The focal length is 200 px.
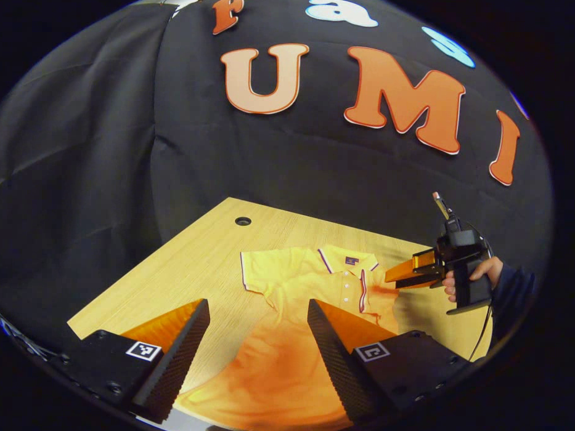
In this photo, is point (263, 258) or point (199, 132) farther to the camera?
point (199, 132)

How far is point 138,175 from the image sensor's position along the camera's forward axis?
0.66 metres

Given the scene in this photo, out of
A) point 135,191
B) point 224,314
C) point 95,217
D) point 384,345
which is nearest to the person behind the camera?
point 384,345

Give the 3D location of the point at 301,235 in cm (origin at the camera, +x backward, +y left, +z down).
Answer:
(-65.7, -4.7, 7.6)

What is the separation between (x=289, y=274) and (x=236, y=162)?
0.50 meters

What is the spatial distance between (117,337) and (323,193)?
700 millimetres

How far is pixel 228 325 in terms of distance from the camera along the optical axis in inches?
12.95

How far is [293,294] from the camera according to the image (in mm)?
424

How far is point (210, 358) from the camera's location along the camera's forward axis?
251 mm

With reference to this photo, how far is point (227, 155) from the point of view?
699mm

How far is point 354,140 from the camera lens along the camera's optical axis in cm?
56.8

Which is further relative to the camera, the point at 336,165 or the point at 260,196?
the point at 260,196

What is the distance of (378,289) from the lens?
0.45 meters

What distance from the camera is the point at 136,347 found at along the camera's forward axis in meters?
0.05

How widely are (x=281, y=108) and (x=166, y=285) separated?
0.68m

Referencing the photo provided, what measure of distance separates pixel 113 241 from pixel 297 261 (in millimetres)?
769

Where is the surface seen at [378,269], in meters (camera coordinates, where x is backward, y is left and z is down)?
(-0.515, -0.273, 0.174)

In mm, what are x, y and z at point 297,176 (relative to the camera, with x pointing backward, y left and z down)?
(-688, -40, -157)

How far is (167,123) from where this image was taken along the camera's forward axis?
2.135ft

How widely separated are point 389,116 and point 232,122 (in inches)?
21.19

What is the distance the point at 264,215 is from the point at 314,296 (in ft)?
1.36

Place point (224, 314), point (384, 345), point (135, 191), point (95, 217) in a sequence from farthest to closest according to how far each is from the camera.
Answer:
1. point (135, 191)
2. point (95, 217)
3. point (224, 314)
4. point (384, 345)
